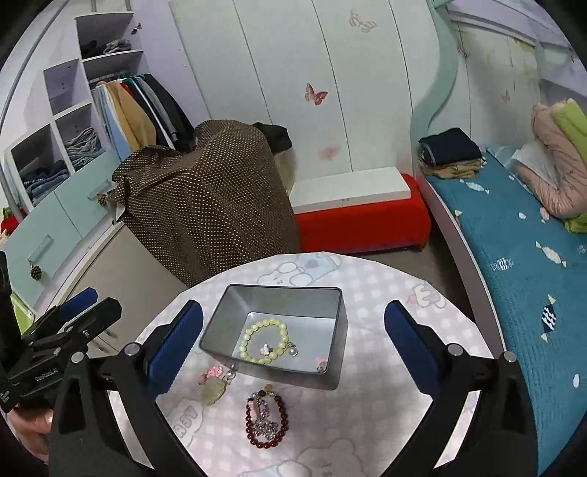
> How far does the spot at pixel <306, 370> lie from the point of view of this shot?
22.6 centimeters.
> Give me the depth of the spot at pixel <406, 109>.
96.4 centimeters.
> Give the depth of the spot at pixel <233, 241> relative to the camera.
68.7 centimeters.
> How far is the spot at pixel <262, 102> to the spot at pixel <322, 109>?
33.1 centimeters.
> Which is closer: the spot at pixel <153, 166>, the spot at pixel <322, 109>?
The spot at pixel <153, 166>.
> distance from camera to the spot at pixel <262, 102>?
108.0 centimeters.
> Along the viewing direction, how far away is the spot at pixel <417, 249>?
116.7 centimeters.
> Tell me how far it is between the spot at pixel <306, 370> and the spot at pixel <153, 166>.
92.9 centimeters.
